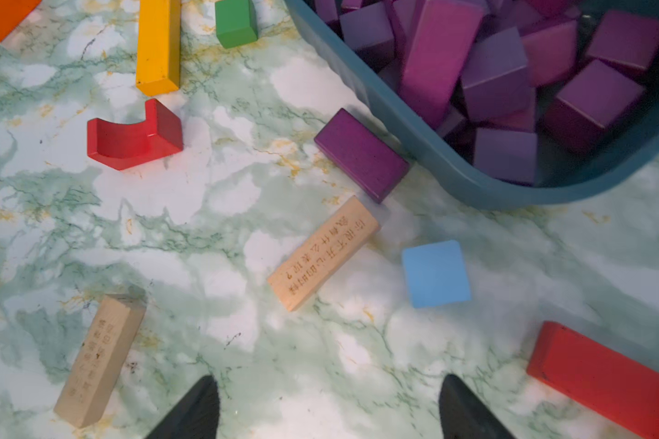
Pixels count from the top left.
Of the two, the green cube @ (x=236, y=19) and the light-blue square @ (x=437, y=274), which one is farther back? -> the green cube
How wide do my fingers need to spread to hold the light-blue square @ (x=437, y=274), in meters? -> 0.031 meters
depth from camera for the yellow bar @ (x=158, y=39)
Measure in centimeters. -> 24.5 centimeters
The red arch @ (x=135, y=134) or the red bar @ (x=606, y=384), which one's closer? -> the red bar
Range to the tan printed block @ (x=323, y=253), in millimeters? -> 191 millimeters
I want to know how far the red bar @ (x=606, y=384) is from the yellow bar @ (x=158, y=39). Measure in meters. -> 0.356 meters
